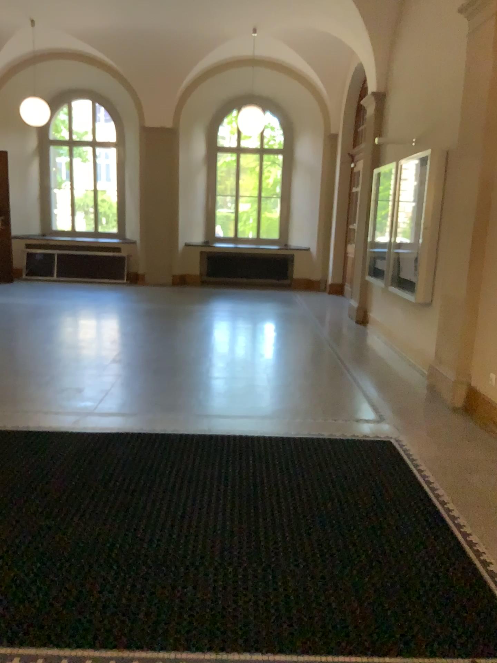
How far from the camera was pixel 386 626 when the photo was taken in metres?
2.08

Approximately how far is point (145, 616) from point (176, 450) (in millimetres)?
1522

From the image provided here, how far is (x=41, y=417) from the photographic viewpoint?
4059mm

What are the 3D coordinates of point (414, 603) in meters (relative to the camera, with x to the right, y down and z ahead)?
(0.66, 1.11, 2.22)

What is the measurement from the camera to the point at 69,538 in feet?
8.40

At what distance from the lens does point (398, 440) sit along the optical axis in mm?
3865

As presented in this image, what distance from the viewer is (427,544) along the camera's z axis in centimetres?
263

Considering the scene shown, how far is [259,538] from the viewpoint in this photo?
2615mm

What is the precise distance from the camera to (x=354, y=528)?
2740mm

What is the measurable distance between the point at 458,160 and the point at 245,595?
388cm

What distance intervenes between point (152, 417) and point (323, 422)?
128cm

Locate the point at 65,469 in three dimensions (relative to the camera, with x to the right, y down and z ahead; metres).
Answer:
(-1.07, 0.85, 3.27)

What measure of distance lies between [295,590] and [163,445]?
1.61 m

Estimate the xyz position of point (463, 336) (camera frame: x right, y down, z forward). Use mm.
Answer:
(1719, 99, 4434)

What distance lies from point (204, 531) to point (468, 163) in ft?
11.5

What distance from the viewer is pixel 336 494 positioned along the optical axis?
10.1 ft

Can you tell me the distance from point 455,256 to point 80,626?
12.7ft

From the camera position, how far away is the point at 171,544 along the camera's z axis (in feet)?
8.38
